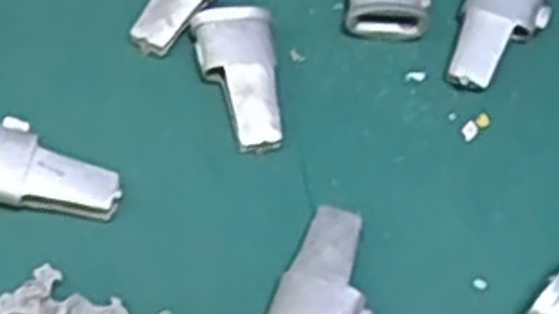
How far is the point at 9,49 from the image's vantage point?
0.448 m

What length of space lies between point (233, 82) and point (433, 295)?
0.118 m

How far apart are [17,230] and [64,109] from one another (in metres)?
0.060

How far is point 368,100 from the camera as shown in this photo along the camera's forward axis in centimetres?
45.9

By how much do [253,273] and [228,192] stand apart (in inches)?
1.45

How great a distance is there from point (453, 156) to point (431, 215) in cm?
3.1

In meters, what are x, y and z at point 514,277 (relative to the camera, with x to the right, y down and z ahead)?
(0.092, 0.047, 0.426)

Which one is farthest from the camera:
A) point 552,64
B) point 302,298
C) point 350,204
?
point 552,64

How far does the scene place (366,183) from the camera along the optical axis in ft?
1.430

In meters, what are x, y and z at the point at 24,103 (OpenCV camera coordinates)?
(-0.108, -0.022, 0.434)

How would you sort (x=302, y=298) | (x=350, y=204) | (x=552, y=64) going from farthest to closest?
(x=552, y=64)
(x=350, y=204)
(x=302, y=298)

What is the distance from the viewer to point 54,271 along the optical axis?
15.49 inches

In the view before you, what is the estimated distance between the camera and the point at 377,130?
45.2cm

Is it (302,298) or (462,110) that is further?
(462,110)

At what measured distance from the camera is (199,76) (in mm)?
449

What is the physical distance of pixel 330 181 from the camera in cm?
43.5

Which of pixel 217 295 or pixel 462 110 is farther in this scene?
pixel 462 110

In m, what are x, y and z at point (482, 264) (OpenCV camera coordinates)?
(0.080, 0.042, 0.426)

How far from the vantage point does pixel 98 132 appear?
1.415 feet

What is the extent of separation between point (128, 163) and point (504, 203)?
0.155 metres

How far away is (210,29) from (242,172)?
0.067 meters

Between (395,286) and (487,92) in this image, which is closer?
(395,286)

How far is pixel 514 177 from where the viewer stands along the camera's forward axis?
17.69 inches
